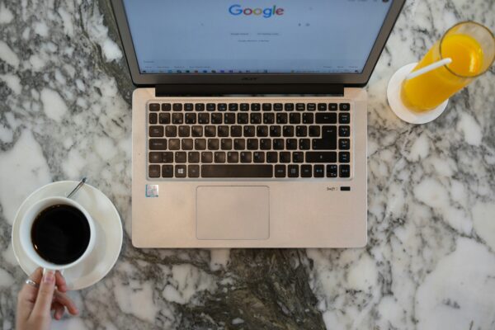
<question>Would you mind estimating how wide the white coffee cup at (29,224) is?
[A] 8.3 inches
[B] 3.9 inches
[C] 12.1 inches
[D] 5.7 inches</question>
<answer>B</answer>
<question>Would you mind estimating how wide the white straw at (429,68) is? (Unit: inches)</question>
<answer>0.3 inches.</answer>
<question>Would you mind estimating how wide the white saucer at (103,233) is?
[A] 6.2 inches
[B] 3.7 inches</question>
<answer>A</answer>
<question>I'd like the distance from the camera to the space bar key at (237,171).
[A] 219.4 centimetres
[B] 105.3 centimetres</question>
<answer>B</answer>
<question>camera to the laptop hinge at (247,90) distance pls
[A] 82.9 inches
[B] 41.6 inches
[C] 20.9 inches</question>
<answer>B</answer>
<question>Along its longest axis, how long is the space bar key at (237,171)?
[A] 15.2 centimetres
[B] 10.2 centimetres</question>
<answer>B</answer>
